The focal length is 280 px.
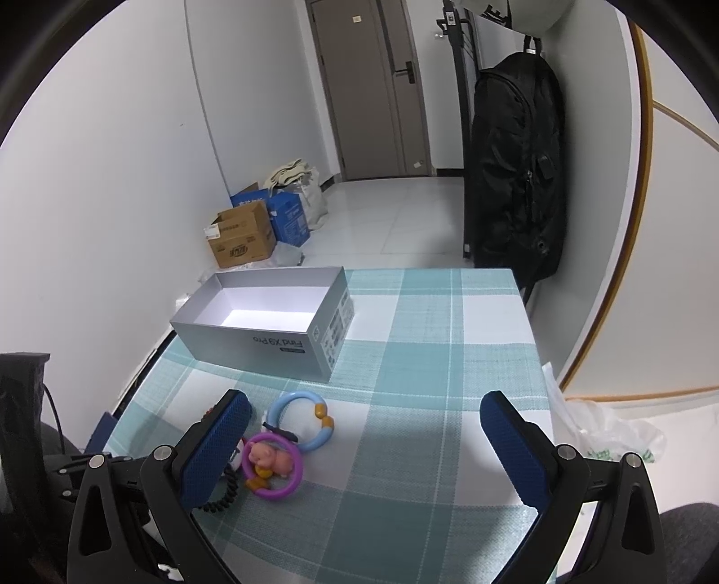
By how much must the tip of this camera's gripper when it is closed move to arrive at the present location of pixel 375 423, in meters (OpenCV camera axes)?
(0.006, 0.049, 0.071)

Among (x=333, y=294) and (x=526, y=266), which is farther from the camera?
(x=526, y=266)

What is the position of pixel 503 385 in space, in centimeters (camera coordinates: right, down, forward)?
(11.2, 6.0, 20.1)

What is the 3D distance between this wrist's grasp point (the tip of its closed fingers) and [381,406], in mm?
92

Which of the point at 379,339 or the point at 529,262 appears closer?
the point at 379,339

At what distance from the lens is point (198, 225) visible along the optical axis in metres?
1.038

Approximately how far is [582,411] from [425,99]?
2357 mm

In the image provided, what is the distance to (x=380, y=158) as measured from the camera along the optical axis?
2220mm

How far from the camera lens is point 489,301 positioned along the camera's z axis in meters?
0.282

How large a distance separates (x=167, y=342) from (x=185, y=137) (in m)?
0.896

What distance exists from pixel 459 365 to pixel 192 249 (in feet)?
3.960

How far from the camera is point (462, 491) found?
0.145m

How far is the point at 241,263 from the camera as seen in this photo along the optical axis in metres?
1.118

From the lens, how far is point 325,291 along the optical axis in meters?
0.294

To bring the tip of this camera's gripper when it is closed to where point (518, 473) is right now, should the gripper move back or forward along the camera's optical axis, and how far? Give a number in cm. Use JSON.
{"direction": "back", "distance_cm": 6.3}

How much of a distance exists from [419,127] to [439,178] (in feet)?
1.599

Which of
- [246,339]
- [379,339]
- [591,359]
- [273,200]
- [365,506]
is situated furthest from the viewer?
[273,200]

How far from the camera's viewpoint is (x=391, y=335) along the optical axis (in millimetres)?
271

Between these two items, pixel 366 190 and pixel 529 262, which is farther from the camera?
pixel 366 190

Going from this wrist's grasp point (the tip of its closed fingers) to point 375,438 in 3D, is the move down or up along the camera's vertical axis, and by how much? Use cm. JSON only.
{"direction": "down", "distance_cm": 5.7}

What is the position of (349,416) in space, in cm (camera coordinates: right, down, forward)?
(-1.3, 8.3, 20.9)

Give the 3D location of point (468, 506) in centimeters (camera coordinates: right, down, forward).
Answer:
(6.5, 12.5, 13.6)

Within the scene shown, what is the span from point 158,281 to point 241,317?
0.866 m

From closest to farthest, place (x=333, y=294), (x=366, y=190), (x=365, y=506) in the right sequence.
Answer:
(x=365, y=506), (x=333, y=294), (x=366, y=190)

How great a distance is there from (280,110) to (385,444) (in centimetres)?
205.9

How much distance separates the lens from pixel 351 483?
0.539ft

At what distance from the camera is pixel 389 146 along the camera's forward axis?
2.118 meters
